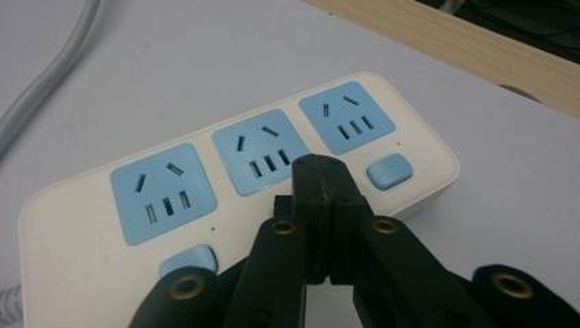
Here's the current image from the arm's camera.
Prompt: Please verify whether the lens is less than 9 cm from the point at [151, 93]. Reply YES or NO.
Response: NO

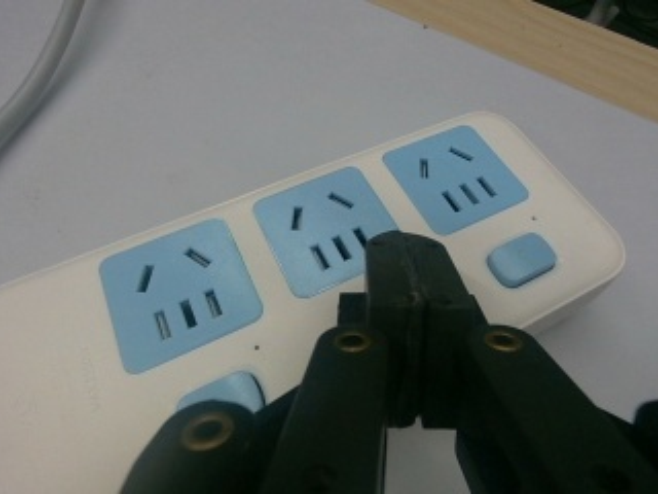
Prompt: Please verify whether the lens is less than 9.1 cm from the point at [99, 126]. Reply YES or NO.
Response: NO

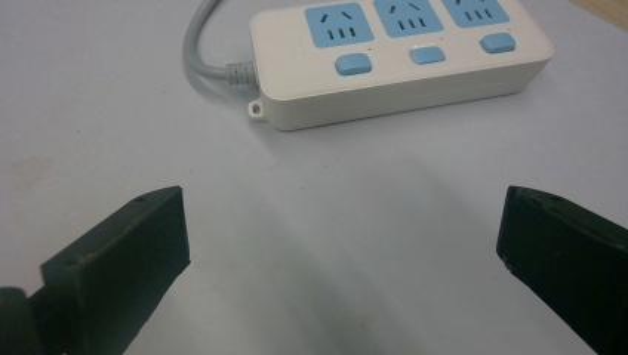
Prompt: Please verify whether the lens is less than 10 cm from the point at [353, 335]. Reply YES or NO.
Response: NO

